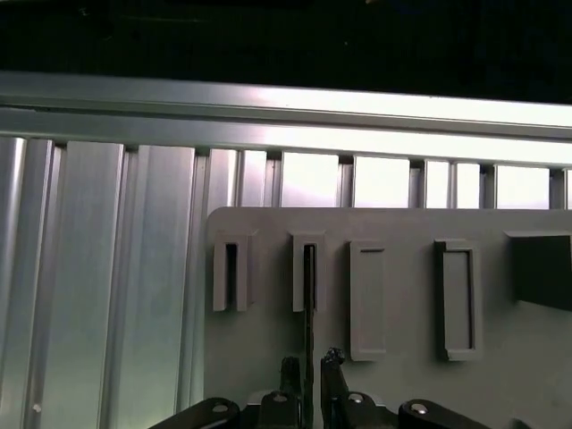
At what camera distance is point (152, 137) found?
0.192 metres

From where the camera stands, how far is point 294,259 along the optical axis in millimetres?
162

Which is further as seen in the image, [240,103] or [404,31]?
[404,31]

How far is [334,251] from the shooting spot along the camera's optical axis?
0.184 meters

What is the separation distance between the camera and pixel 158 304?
7.35 inches

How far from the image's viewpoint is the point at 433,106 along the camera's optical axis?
0.196 m

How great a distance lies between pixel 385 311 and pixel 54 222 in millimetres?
183

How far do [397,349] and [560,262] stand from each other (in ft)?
0.277

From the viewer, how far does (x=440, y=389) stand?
0.596 feet

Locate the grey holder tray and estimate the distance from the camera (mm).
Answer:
[403, 228], 186 mm

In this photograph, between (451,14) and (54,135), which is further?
(451,14)

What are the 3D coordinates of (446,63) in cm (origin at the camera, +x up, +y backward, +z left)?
(44.7, -101.0, -46.5)

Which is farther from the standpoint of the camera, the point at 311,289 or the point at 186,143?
the point at 186,143

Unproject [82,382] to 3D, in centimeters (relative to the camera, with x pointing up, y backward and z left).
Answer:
(-8.6, -18.4, 10.6)

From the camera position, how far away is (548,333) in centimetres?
18.4

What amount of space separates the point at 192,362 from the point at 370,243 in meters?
0.111

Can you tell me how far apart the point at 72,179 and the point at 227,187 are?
0.275ft

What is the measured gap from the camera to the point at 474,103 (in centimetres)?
19.7
